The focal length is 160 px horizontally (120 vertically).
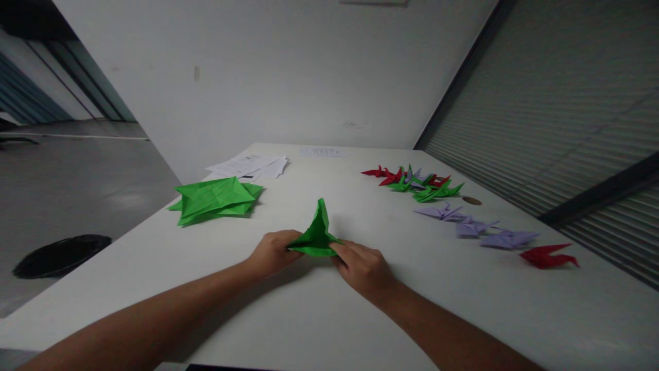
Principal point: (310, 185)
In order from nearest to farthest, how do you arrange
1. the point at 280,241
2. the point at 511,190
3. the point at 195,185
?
the point at 280,241, the point at 195,185, the point at 511,190

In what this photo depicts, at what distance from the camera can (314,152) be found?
94.7cm

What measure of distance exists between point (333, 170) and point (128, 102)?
54.83 inches

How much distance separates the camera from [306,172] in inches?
28.34

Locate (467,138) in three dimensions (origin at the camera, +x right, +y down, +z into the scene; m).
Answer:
(0.780, -0.307, 0.807)

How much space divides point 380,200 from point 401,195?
92 millimetres

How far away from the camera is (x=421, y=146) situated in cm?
109.7

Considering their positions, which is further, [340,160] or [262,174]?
[340,160]

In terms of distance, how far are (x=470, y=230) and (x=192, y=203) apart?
2.538ft

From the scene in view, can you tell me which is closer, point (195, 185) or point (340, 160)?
point (195, 185)

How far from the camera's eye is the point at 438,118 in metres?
0.993

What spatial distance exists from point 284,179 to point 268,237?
15.71 inches

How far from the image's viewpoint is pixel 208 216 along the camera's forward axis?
45.7cm

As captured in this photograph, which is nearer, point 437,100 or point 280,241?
point 280,241

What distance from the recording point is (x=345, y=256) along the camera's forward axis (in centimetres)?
26.1

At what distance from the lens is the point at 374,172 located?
70.7 cm

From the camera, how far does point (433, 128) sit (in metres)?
1.028

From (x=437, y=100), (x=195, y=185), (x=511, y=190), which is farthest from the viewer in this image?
(x=437, y=100)

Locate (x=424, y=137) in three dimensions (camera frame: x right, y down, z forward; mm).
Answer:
(746, -421, 1067)

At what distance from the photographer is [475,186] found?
0.681 m

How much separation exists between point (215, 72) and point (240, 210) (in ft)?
3.675

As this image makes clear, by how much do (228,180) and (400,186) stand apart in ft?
2.089

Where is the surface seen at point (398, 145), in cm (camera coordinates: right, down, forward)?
(61.2, -37.3, 113.4)
